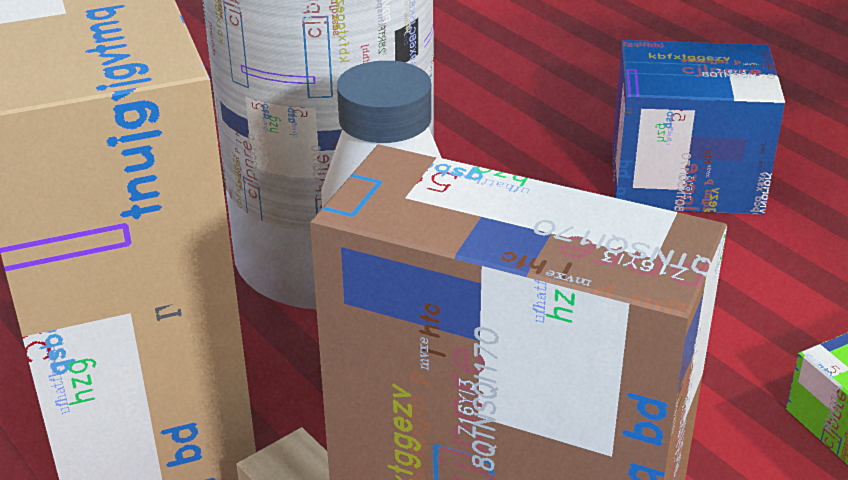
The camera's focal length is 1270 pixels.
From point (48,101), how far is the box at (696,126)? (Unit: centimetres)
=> 30.3
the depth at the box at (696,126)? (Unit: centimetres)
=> 54.9
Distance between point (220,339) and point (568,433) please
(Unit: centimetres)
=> 14.6
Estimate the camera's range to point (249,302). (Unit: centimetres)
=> 52.7
